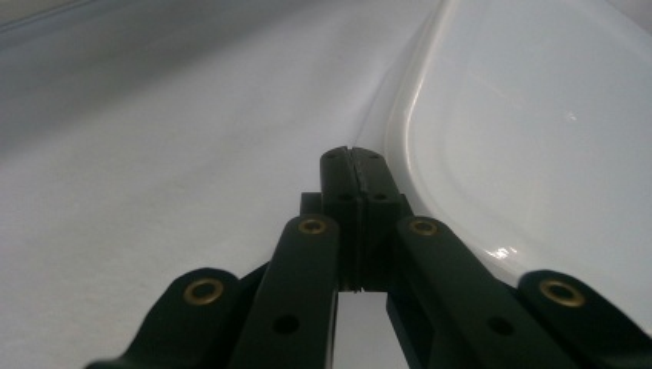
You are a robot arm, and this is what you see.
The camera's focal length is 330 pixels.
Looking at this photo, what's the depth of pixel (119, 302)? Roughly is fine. 11 cm
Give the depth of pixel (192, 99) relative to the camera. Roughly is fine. 14 cm
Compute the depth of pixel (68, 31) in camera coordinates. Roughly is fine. 13 cm
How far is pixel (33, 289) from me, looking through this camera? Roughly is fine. 11 cm
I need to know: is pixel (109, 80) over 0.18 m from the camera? No
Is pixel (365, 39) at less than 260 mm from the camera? Yes
